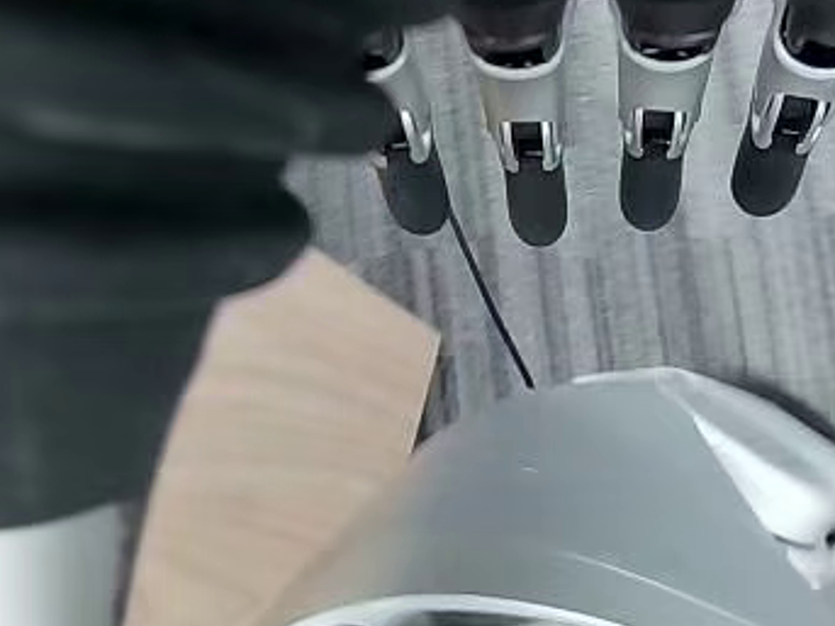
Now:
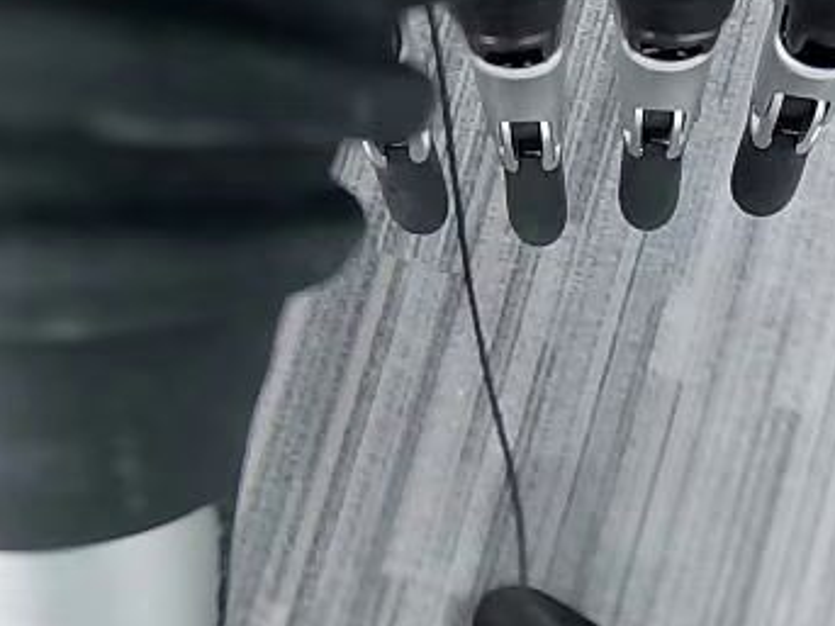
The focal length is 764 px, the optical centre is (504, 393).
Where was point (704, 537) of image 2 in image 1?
[813, 360]
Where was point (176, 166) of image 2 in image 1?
on the gripper
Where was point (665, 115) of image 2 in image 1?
on the gripper
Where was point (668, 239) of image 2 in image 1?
hidden
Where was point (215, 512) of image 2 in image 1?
on the gripper
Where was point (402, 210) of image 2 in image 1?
on the gripper
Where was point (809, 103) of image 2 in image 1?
on the gripper
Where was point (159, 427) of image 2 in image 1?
on the gripper
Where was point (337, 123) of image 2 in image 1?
on the gripper
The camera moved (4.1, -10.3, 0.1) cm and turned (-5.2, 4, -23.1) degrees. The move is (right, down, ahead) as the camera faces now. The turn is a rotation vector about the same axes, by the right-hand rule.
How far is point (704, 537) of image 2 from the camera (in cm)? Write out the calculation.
Same point in image 1: (813, 360)
Lens distortion: small
Corrected for the turn = (813, 360) rotated by (5.2, -4, 23.1) degrees = (756, 405)
Parallax in y = 405 − 537 = -132 px
Pixels from centre = 405 − 393 = 12 px
Depth = (focal length × move down − pixels from centre × move ahead) ÷ parallax = (764 × (-10.3) − 12 × 0.1) ÷ (-132) = (-7869.2 − 1.2) ÷ (-132) = -7870.4 ÷ (-132) = 59.6 cm
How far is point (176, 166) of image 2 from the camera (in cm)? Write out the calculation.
Same point in image 1: it moves with the camera, so can't triangulate
Depth by eye ≈ 5.4 cm
